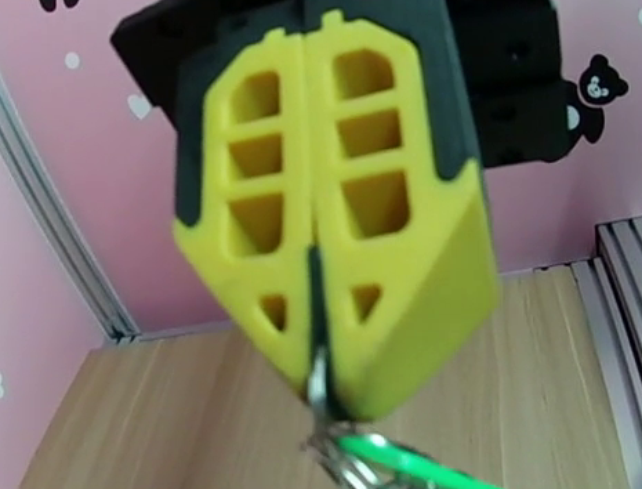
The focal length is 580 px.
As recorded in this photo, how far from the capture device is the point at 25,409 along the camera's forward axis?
0.685 meters

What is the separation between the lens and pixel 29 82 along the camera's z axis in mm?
703

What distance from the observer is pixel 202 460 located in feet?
1.877

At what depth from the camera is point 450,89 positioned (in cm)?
8.6

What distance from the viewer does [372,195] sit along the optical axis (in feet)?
0.288

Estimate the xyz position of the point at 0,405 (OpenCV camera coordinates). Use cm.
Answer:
(-42.3, 20.3, 64.7)

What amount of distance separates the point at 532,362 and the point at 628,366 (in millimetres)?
99

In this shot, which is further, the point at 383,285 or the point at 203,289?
the point at 203,289

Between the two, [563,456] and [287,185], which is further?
[563,456]

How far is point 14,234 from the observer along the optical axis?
74.4 cm

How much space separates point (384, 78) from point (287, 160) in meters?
0.022

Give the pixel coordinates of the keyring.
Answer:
(322, 386)

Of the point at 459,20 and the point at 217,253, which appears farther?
the point at 459,20

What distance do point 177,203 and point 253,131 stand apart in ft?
0.058

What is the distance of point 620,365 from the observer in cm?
49.3

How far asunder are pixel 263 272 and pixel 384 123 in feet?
0.098

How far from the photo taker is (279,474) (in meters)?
0.524

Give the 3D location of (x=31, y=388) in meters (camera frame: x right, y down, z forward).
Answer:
(-0.404, 0.193, 0.708)
